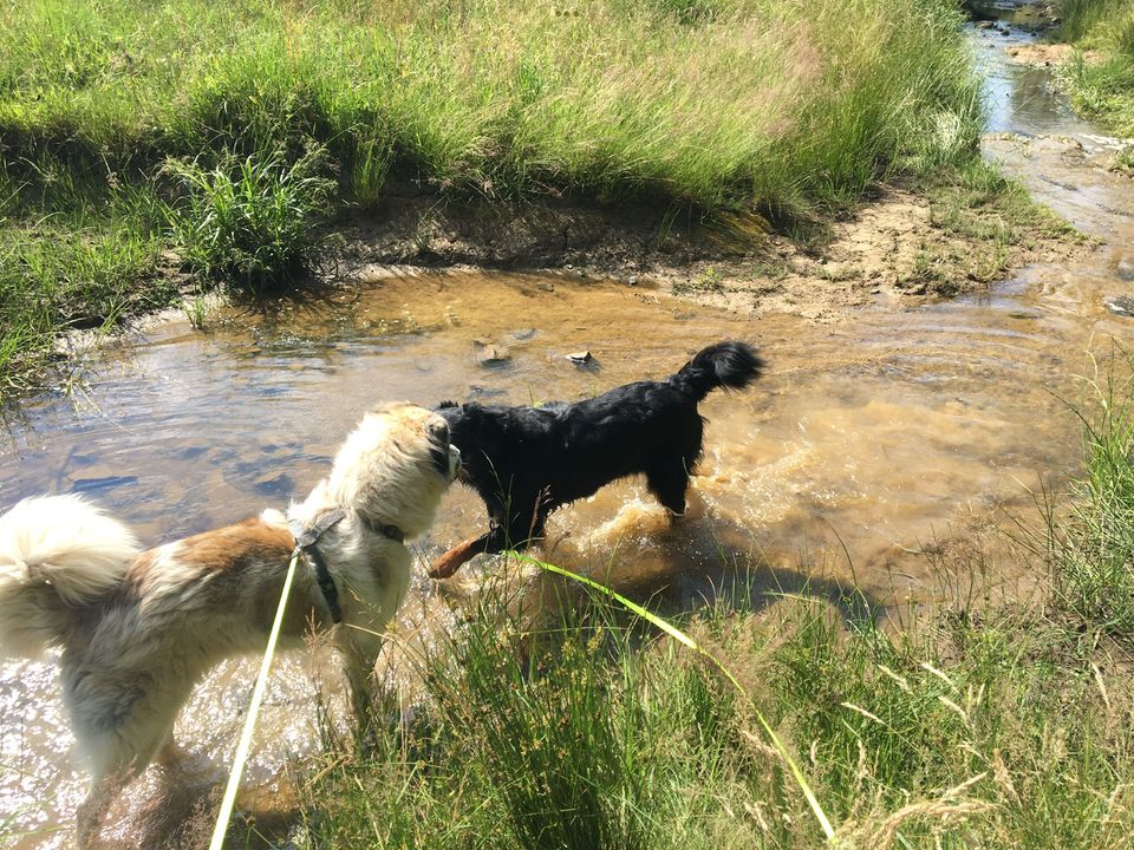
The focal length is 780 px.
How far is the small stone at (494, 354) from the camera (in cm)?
586.3
